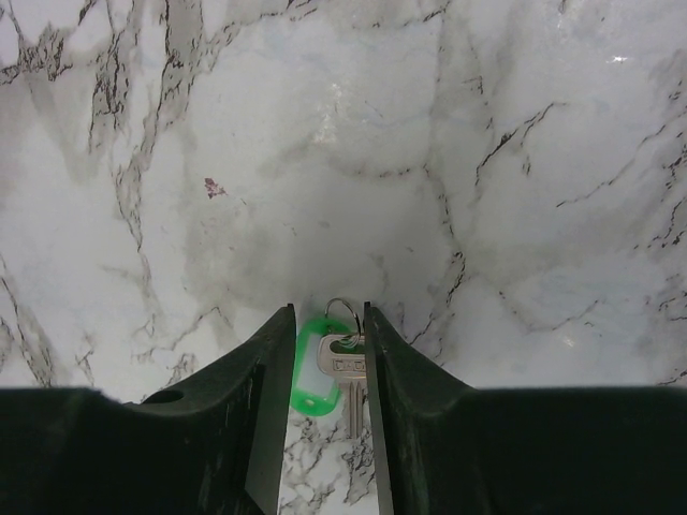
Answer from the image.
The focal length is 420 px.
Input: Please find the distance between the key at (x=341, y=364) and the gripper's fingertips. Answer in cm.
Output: About 2.2 cm.
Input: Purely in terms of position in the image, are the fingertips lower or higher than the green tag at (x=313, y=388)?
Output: Higher.
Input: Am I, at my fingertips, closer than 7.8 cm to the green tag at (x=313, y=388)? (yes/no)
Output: Yes.
